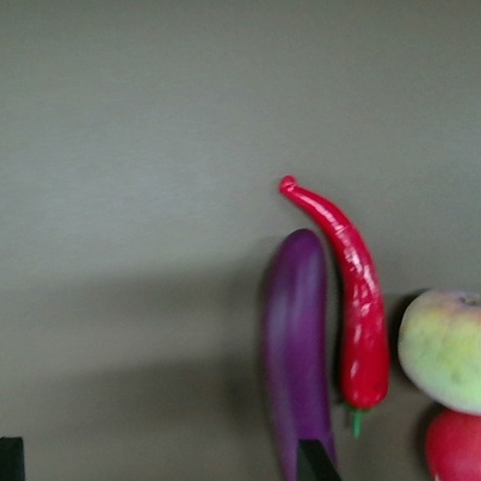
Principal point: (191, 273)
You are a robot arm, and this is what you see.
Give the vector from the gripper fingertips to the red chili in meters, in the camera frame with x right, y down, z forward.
[0.123, -0.008, 0.132]
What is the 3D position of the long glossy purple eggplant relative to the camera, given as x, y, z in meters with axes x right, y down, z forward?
[0.065, 0.004, 0.284]
